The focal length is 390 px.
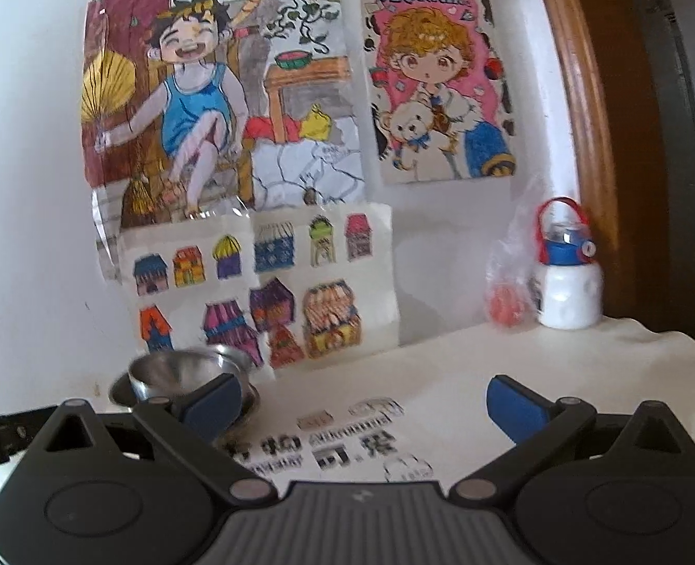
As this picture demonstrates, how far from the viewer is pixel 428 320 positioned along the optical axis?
0.587 metres

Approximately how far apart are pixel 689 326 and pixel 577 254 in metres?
0.398

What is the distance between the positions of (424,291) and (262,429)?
315 millimetres

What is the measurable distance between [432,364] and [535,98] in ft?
1.665

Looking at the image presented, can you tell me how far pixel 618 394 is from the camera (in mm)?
330

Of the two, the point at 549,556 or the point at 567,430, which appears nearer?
the point at 549,556

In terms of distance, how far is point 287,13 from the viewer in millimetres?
439

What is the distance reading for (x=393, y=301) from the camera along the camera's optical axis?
1.829 ft

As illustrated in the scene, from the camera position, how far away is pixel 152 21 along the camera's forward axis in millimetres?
384

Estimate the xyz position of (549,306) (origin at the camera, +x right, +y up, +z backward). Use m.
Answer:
(0.304, -0.036, -0.522)

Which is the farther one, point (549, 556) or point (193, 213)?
point (193, 213)

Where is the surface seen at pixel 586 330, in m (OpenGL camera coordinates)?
(0.359, -0.072, -0.496)

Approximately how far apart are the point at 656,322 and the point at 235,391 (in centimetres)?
82.8

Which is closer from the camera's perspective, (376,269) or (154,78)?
(154,78)

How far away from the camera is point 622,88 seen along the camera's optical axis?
47.5 centimetres

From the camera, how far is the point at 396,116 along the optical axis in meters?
0.517

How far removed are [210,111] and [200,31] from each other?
0.123 m

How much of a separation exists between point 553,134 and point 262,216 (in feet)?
1.709

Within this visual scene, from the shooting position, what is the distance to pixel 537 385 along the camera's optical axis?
39.6 cm

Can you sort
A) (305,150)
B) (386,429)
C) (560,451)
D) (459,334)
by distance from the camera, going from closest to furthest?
(560,451) < (386,429) < (305,150) < (459,334)

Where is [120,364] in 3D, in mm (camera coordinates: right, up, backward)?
(-315, -112, -458)

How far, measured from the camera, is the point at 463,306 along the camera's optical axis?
0.601 meters

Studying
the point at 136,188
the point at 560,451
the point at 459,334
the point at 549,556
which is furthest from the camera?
the point at 459,334
